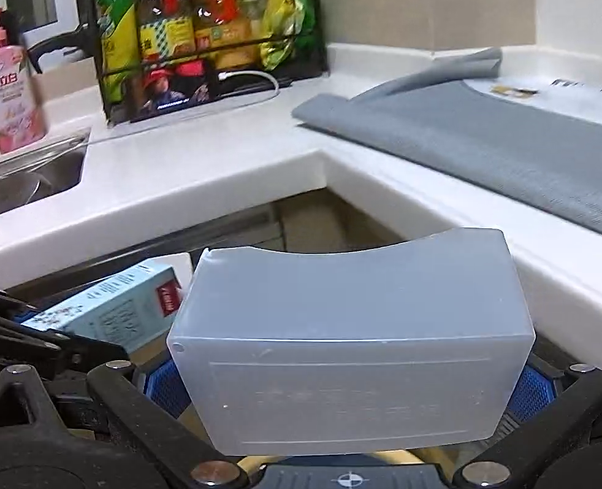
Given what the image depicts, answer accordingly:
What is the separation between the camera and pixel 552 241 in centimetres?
23.4

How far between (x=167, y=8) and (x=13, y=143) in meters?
0.366

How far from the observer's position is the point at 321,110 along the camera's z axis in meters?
0.476

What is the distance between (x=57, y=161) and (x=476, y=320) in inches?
24.39

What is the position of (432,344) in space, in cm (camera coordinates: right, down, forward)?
(2.7, 2.1, 9.2)

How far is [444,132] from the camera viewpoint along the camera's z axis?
35.9 cm

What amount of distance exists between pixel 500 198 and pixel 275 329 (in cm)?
24.5

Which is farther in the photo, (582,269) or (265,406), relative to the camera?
(582,269)

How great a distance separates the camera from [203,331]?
9.7 cm

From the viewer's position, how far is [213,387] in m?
0.103

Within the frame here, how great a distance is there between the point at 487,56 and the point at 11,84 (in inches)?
30.95

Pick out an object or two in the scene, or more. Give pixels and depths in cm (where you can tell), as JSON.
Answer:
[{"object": "carton", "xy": [111, 313]}, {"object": "sink", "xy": [13, 184], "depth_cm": 52.3}]

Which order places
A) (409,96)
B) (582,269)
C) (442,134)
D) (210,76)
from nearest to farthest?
(582,269) < (442,134) < (409,96) < (210,76)

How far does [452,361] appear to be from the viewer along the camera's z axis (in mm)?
94

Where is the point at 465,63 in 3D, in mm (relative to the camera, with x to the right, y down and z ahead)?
(212, -239, 541)

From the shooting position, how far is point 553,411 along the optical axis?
6.8cm

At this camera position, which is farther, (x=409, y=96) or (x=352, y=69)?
(x=352, y=69)

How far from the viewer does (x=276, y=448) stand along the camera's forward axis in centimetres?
11.5
